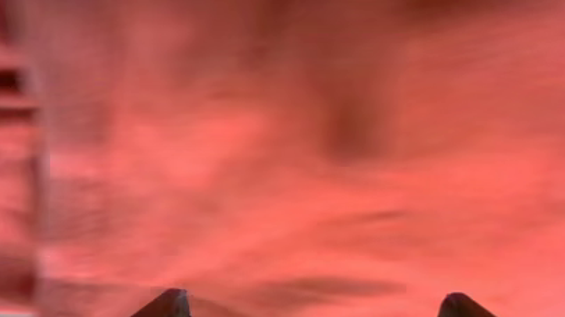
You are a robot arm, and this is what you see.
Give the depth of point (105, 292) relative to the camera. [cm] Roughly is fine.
18 centimetres

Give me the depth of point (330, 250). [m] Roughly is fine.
0.17 metres

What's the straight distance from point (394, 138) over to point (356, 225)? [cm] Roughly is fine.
4 centimetres

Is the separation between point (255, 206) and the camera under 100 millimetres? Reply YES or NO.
NO

